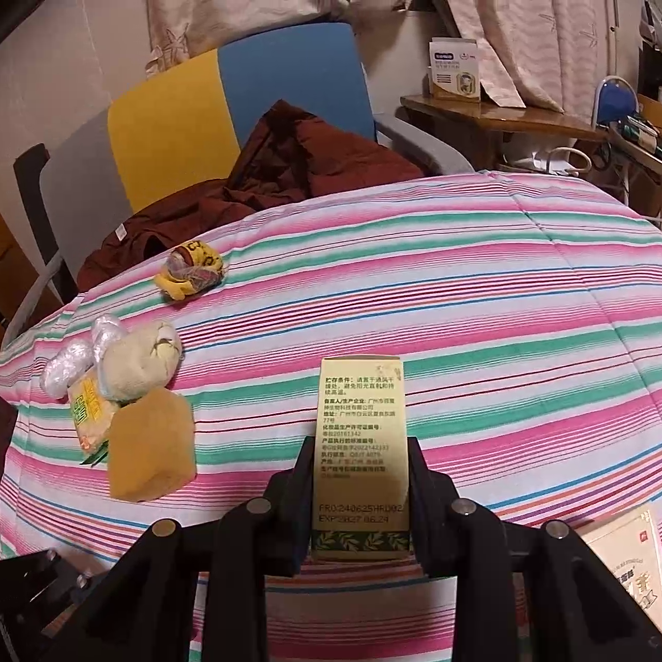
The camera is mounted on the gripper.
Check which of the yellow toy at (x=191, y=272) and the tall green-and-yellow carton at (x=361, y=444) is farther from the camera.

the yellow toy

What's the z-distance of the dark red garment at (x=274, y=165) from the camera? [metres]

0.640 m

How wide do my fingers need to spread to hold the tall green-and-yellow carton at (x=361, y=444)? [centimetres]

3.0 cm

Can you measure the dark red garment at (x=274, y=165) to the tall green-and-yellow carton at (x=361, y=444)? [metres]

0.761 m

